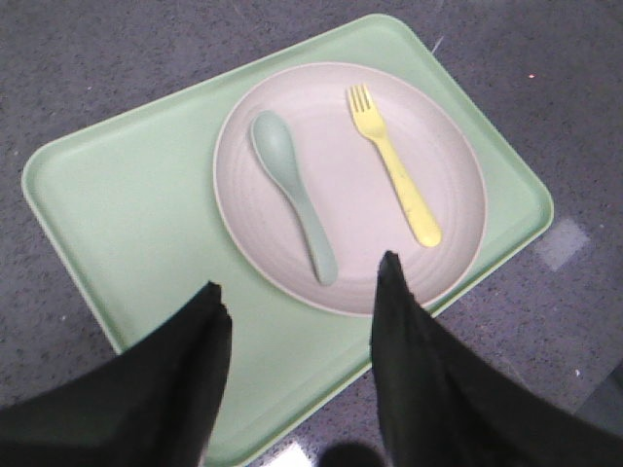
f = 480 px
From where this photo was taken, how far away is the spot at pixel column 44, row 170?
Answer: Approximately 348 mm.
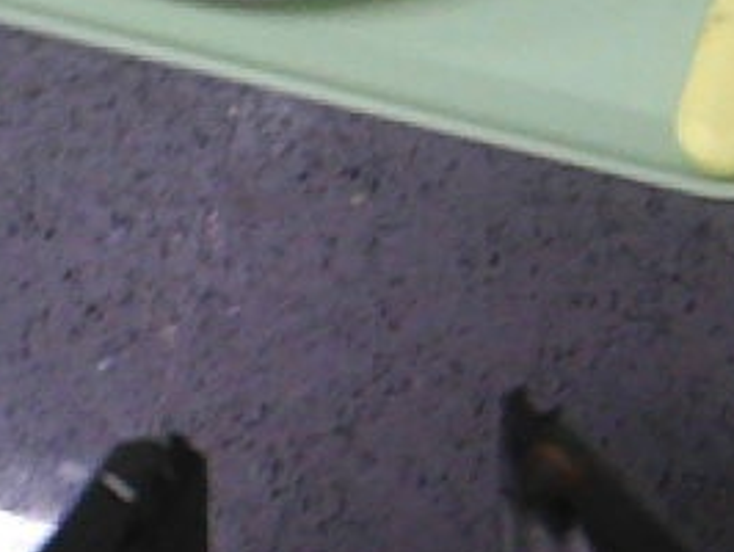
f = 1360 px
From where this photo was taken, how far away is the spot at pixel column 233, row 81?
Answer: Approximately 311 mm.
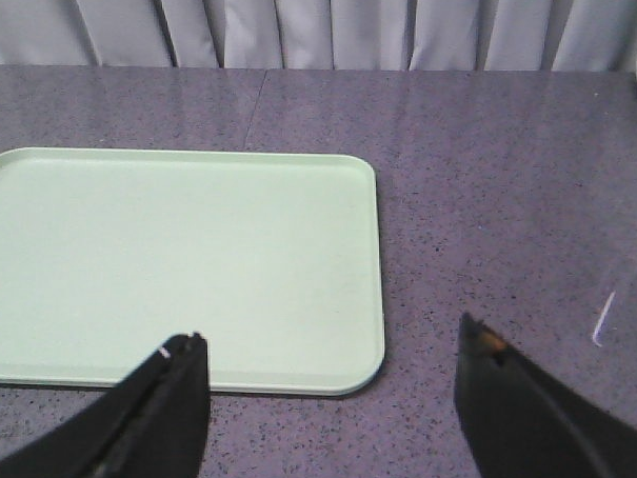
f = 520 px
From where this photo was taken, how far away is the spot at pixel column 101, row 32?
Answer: Approximately 681 mm.
